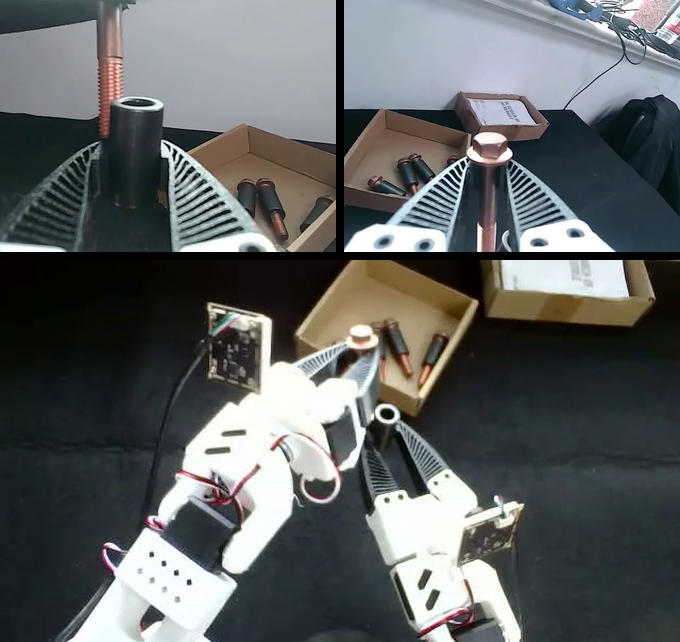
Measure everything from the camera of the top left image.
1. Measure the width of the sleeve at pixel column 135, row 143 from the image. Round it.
Around 2 centimetres.
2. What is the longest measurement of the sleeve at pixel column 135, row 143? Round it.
Around 4 centimetres.
